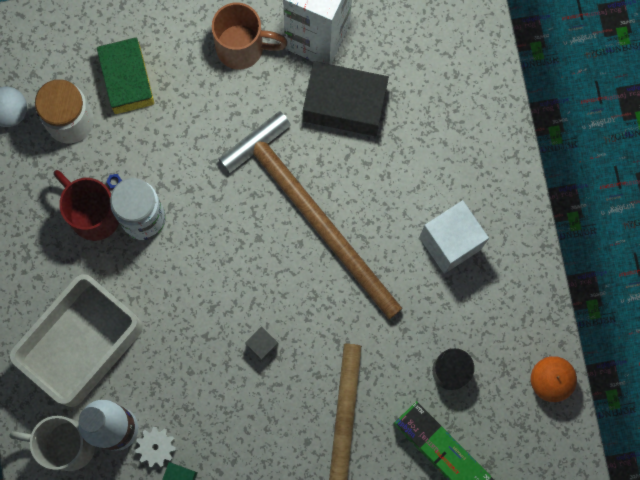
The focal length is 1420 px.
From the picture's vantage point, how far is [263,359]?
6.385ft

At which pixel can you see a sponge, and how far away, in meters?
(125, 75), 1.985 meters

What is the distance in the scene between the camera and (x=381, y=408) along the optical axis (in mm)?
1946

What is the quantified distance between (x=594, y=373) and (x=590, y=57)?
23.93 inches

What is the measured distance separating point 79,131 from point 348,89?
0.377 metres

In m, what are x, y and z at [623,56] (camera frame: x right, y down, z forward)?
(0.584, -0.353, 2.729)

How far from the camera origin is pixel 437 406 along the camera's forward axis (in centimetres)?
194.7

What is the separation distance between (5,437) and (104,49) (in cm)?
55.5

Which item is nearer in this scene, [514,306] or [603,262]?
[514,306]

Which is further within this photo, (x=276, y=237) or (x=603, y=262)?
(x=603, y=262)

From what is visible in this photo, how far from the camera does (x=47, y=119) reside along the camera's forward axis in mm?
1910

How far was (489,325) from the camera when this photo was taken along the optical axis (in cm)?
196.8

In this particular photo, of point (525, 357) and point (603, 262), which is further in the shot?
point (603, 262)

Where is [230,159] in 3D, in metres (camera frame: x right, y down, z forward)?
(-0.125, -0.112, 1.980)

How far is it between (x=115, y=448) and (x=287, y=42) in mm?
606

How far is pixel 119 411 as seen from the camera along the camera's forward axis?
1.796 m

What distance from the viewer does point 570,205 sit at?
267.5cm

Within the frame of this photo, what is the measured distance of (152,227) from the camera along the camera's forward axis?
1.923 m
